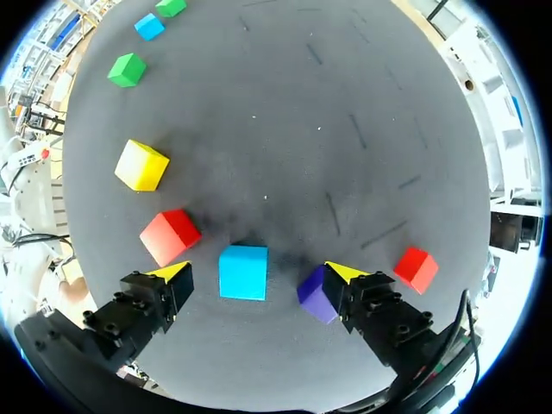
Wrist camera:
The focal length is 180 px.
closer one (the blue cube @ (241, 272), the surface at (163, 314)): the surface at (163, 314)
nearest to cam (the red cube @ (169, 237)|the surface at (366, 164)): the red cube @ (169, 237)
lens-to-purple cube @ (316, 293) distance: 0.105 m
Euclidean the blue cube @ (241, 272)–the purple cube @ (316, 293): 0.051 m
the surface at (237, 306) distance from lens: 0.139 m
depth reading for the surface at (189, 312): 0.142 m
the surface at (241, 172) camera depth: 0.134 m
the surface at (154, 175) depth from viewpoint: 0.127 m
